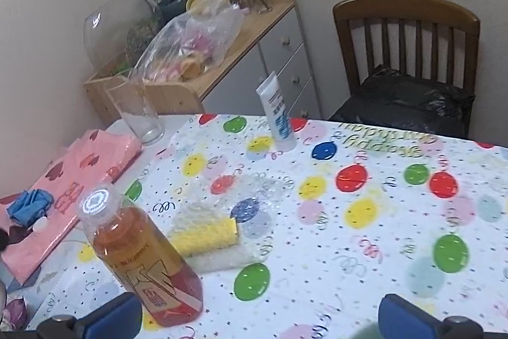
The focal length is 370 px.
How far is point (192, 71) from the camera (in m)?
0.779
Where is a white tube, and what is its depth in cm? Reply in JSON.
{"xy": [280, 116], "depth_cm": 52.5}
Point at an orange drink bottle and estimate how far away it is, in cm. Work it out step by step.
Location: (146, 265)
Edge pixels: (115, 278), (165, 235)
Span in the image = √((165 − 115)² + (278 − 235)²) = 66 px
Physical span ≈ 6.5 cm
Distance from the camera = focal length × physical span / span in the image = 370 × 6.5 / 66 = 36.4 cm
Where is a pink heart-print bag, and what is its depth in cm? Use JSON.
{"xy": [72, 190], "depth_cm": 65.4}
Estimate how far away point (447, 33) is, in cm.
87.2
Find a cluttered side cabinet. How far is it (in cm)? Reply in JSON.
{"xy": [192, 86], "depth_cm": 76.4}
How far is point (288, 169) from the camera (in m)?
0.543
